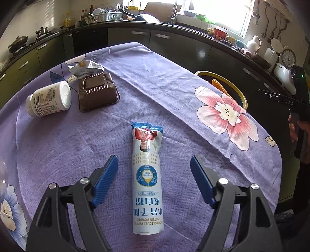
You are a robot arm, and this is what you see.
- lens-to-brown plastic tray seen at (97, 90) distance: 15 cm
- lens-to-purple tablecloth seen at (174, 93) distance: 21 cm
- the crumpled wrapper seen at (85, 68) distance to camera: 18 cm
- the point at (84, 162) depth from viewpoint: 11 cm
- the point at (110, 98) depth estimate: 17 cm
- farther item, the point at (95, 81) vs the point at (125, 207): the point at (95, 81)
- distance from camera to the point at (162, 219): 7 cm
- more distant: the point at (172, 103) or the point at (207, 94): the point at (207, 94)
